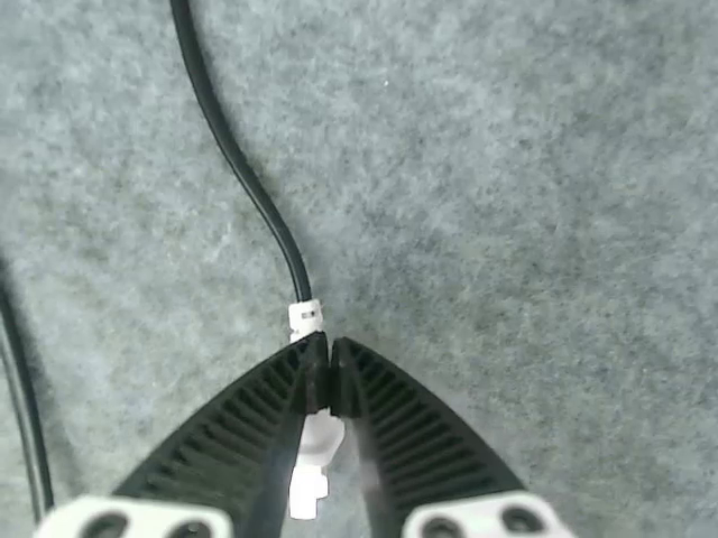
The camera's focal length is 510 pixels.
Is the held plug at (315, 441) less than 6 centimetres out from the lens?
No

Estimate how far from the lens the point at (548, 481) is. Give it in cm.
Approx. 15.5 centimetres

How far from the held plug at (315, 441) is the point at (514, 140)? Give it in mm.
Approx. 95 millimetres

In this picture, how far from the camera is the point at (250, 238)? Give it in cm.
Approx. 13.7 centimetres

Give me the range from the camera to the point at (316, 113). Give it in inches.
Approx. 5.3 inches

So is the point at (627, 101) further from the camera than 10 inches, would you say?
No

